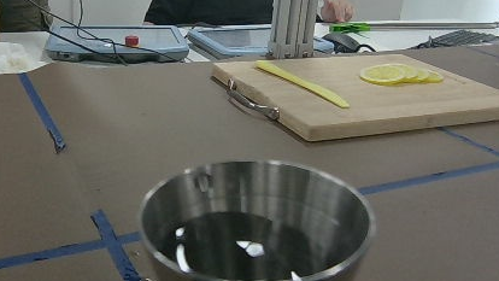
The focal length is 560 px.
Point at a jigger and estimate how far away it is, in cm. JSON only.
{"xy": [256, 245], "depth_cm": 23.0}
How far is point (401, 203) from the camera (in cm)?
45.4
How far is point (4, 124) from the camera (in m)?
0.550
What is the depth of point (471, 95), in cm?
68.8
